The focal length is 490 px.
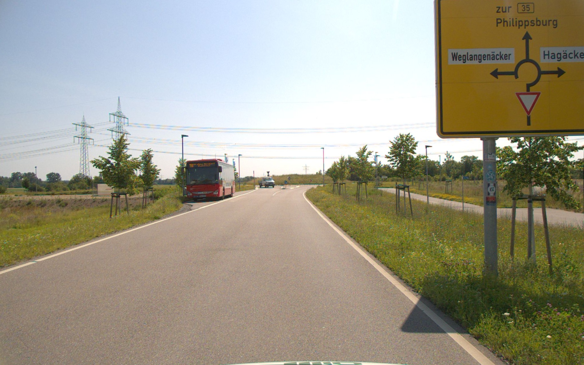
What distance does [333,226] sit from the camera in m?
16.6

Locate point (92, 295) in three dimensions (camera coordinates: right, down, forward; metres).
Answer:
(-2.66, 1.45, 6.40)

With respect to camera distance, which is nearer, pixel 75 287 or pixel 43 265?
pixel 75 287

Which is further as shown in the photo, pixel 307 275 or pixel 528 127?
pixel 528 127

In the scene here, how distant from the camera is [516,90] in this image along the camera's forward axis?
8.70 meters

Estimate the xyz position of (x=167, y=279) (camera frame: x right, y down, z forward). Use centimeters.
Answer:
(-197, 146, 749)

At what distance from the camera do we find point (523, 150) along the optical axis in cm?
1065

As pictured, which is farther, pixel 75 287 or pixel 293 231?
pixel 293 231

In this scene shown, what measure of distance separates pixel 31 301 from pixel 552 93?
873cm

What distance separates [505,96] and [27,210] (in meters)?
66.0

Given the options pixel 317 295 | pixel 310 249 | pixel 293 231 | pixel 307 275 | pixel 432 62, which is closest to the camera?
pixel 317 295

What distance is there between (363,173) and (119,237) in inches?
1037

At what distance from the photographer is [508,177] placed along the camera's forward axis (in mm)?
10541

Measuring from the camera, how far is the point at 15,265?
29.3 feet

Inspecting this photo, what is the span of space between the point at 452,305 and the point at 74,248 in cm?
835

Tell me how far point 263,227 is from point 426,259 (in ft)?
28.2

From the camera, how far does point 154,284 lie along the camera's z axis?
23.5 feet

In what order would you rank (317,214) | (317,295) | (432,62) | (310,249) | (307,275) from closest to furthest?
(317,295)
(307,275)
(432,62)
(310,249)
(317,214)

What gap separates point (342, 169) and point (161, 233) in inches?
1503

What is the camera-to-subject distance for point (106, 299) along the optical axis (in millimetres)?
6191

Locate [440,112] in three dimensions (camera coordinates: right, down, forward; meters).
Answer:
(2.56, -1.13, 8.72)

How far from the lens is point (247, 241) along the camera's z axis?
12336 mm

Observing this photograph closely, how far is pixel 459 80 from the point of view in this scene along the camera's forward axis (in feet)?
28.5
